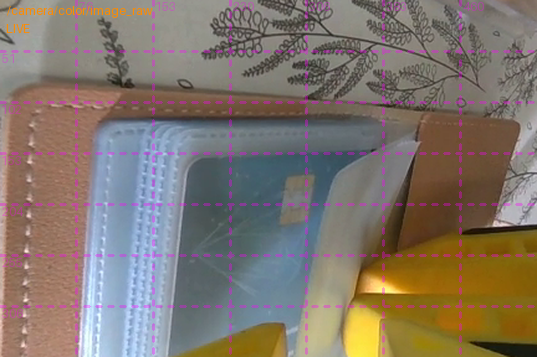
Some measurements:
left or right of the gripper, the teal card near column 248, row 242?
Left
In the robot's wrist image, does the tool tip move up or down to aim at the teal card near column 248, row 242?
Up
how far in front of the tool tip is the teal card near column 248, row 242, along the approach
About 1.2 cm
